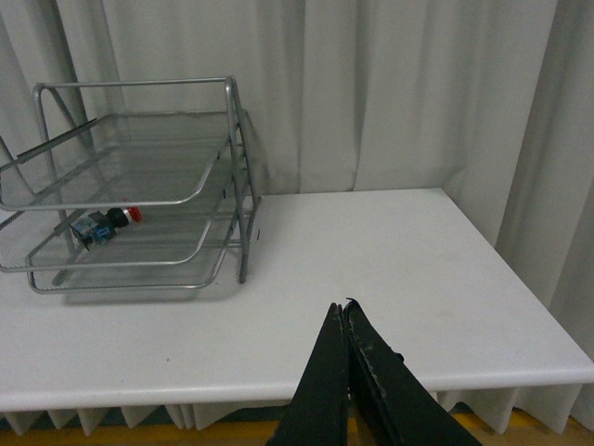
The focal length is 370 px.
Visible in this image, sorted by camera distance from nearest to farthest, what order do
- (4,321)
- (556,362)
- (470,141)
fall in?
(556,362) < (4,321) < (470,141)

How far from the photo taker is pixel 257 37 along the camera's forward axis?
583mm

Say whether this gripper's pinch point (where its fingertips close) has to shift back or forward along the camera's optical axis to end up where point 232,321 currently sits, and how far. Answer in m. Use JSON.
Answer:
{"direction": "forward", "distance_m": 0.356}

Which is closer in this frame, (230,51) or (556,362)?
(556,362)

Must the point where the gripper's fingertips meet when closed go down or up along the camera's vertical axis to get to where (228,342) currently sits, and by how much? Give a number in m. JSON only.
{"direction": "down", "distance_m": 0.111}

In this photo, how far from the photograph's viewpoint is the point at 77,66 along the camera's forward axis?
59.4 centimetres

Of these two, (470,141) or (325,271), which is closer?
(325,271)

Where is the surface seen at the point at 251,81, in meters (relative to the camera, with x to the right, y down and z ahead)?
(-0.077, -0.247, 0.624)

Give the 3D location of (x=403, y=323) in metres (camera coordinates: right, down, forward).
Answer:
(0.128, 0.116, 0.446)

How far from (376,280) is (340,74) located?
354mm

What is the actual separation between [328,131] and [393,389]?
25.58 inches

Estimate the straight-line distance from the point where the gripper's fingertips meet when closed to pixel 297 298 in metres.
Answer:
0.395

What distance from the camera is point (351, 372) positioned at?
8.1 cm

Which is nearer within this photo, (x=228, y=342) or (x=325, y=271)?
(x=228, y=342)

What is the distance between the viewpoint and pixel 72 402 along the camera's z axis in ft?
1.216

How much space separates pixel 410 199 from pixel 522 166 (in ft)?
0.757

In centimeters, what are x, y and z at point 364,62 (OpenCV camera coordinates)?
(11.5, -28.3, 63.2)

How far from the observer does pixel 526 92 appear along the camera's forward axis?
60.9 centimetres

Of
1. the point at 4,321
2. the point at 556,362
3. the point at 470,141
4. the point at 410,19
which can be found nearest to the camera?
the point at 556,362

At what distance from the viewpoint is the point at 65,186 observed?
1.865ft

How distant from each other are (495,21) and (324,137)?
326 millimetres

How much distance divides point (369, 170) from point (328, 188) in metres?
0.090

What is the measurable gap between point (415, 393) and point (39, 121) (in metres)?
0.665

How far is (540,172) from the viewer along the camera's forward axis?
2.356ft

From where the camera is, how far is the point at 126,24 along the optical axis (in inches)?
22.35

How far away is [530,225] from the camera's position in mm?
779

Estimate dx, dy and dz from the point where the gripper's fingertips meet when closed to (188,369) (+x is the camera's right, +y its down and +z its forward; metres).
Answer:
(-0.125, 0.131, 0.298)
